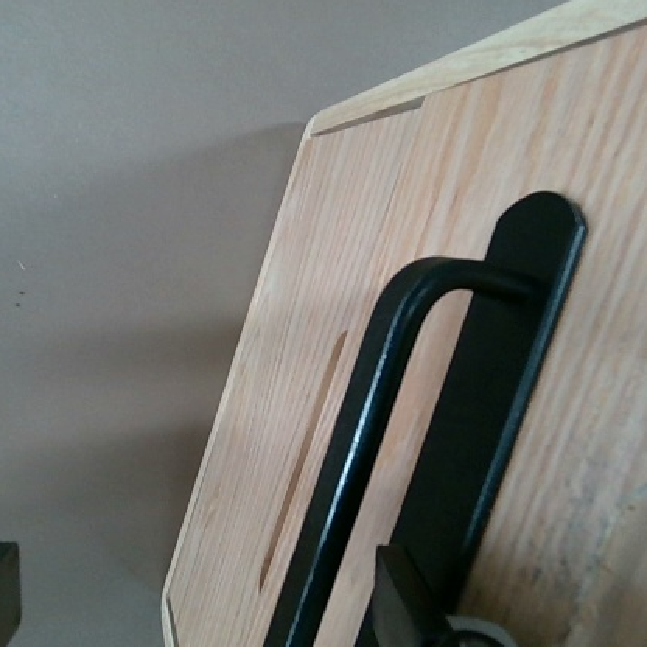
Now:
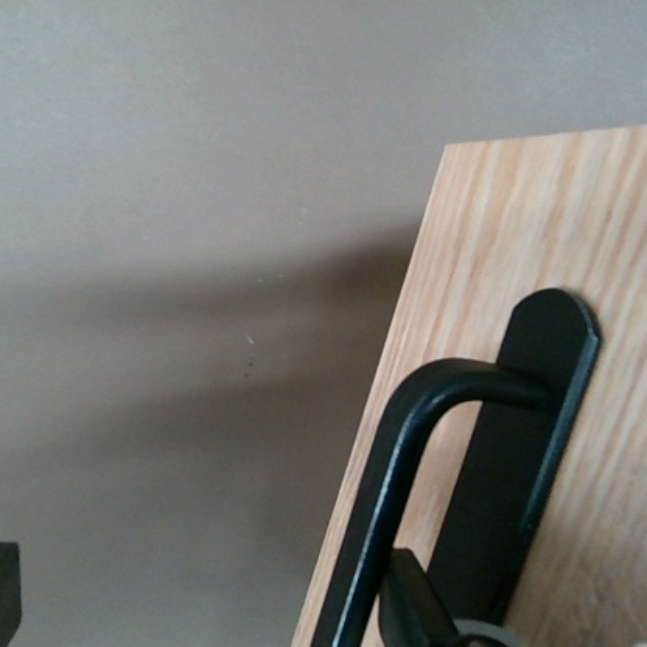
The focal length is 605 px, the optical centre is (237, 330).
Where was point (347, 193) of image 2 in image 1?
[125, 112]
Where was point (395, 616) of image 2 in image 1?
on the gripper
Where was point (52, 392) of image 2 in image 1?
out of view
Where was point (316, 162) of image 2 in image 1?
[88, 75]
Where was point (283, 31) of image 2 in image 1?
out of view
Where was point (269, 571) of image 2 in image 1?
[51, 534]
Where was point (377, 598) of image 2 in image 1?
on the gripper
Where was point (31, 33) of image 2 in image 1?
out of view
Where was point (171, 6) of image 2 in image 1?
out of view
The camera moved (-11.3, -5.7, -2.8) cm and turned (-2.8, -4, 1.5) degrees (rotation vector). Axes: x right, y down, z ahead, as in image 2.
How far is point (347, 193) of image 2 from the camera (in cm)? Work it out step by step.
Match in image 1: (125, 112)
Lens distortion: small
Without the rotation = (125, 112) rotated by (2.8, 4, -1.5) degrees = (160, 83)
Parallax in x = 160 − 347 = -187 px
Pixels from centre = 160 − 237 = -77 px
Depth = (focal length × move right − pixels from centre × move ahead) / parallax = (605 × (-11.3) − (-77) × (-2.8)) / (-187) = (-6836.5 − 215.6) / (-187) = -7052.1 / (-187) = 37.7 cm
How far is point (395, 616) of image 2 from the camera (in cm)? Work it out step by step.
Match in image 1: it moves with the camera, so can't triangulate
Depth by eye ≈ 12.4 cm
